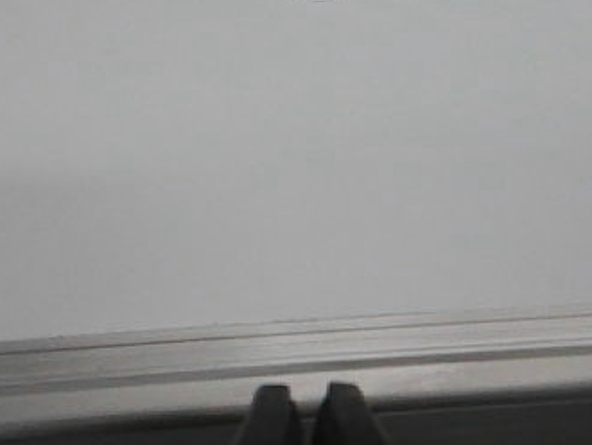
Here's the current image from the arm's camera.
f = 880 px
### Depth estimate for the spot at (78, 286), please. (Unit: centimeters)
around 18.2 centimeters

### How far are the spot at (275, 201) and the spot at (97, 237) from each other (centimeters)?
around 3.8 centimeters

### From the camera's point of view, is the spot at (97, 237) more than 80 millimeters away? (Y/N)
Y

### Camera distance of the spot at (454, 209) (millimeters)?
around 189 millimeters

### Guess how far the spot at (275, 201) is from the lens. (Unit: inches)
around 7.4 inches

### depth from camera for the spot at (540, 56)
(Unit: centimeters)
around 19.6 centimeters

